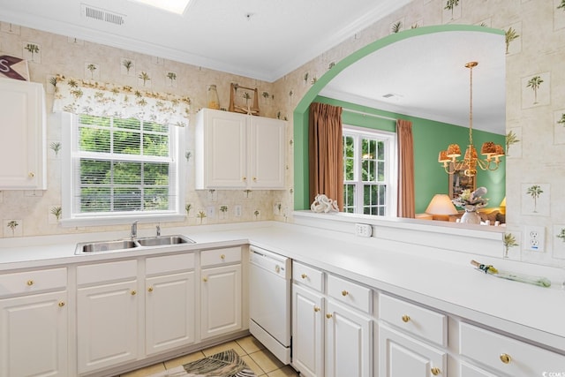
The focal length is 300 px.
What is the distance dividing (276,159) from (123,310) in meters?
1.90

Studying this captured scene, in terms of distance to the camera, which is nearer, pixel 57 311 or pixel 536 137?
pixel 536 137

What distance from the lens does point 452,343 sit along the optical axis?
1225 millimetres

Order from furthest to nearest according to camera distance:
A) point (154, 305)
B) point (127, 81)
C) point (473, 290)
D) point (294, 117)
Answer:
point (294, 117), point (127, 81), point (154, 305), point (473, 290)

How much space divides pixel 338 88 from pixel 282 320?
297 cm

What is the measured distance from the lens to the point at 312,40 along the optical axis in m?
2.68

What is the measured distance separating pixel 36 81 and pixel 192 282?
77.8 inches

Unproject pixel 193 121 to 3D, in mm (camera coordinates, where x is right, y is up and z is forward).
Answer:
(-885, 669, 3041)

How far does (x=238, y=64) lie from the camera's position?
126 inches

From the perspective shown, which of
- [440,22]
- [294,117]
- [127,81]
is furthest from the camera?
[294,117]

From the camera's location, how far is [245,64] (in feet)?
10.4

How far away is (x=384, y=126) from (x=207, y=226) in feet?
10.5

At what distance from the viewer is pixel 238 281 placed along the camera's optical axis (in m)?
2.62

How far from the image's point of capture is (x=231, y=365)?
2.31 m

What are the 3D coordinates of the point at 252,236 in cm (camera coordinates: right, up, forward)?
(-27, -44, 280)

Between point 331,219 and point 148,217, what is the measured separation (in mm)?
1660

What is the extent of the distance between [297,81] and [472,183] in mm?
4894

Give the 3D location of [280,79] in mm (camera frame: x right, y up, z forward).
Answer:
(-25, 1220, 3426)

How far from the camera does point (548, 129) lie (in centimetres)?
142

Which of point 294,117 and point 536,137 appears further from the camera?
point 294,117

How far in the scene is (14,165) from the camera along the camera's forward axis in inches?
81.8

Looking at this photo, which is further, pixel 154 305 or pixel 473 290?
pixel 154 305

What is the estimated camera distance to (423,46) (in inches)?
113
